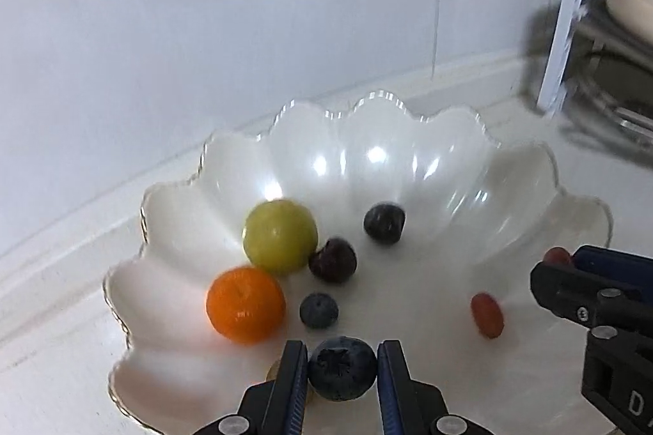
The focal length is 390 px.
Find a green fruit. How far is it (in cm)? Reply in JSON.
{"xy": [281, 236], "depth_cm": 23.5}
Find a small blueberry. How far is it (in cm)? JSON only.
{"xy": [319, 311], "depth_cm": 22.6}
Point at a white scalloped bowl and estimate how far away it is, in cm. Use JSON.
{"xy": [167, 202], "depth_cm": 22.9}
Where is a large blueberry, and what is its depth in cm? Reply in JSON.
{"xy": [343, 370], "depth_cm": 11.7}
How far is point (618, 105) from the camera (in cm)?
27.3
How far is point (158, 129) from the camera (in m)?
0.239
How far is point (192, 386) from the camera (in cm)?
19.1
